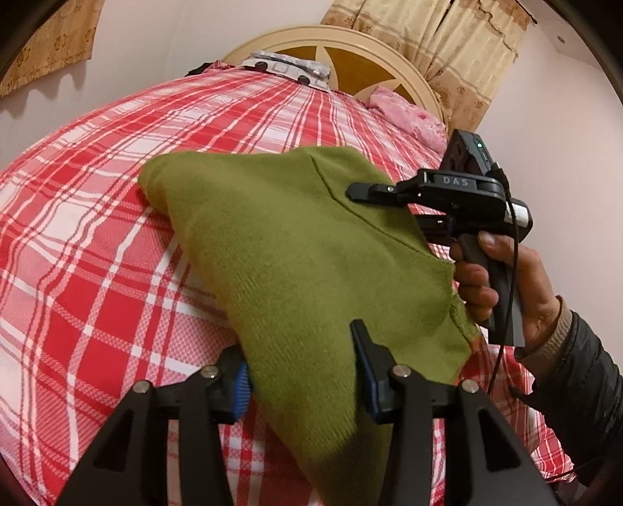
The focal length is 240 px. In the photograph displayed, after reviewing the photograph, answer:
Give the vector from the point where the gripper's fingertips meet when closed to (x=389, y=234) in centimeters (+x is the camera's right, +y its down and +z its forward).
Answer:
(5.7, -5.6, 2.2)

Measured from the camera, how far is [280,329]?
0.088 metres

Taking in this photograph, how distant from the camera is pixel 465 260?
16.0cm

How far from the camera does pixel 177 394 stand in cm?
6.7

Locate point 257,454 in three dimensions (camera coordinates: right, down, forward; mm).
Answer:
(-27, 107, 101)

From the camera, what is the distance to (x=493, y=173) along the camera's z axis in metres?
0.134

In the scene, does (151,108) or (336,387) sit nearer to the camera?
(336,387)

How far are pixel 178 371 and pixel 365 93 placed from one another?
183.6cm

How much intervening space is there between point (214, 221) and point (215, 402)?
0.275 feet

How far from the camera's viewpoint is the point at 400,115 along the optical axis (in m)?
1.138

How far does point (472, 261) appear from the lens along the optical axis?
0.505 ft

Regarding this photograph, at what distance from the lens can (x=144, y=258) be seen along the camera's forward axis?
155mm

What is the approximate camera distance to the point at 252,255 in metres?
0.102

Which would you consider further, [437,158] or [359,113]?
[437,158]

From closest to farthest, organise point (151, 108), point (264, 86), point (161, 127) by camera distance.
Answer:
point (161, 127) → point (151, 108) → point (264, 86)

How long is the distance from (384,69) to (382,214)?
5.778 ft

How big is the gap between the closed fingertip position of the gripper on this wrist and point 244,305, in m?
0.047

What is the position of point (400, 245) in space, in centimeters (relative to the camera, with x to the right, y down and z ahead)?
(6.2, -1.3, 14.7)

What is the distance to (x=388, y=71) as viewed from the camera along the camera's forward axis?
3.902 ft

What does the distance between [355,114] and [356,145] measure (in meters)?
0.547

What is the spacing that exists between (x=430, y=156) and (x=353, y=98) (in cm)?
78.9

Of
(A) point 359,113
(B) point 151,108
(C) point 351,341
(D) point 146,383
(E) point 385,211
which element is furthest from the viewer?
(A) point 359,113

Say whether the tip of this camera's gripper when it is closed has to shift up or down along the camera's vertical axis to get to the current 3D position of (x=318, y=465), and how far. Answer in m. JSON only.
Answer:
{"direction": "down", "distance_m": 0.044}

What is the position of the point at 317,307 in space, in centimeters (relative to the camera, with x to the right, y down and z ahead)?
(0.5, 1.7, 9.4)

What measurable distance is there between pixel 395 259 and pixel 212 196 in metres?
0.118

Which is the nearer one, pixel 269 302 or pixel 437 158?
pixel 269 302

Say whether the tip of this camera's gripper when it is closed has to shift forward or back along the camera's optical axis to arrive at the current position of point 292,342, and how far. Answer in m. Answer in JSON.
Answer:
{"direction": "back", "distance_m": 0.045}
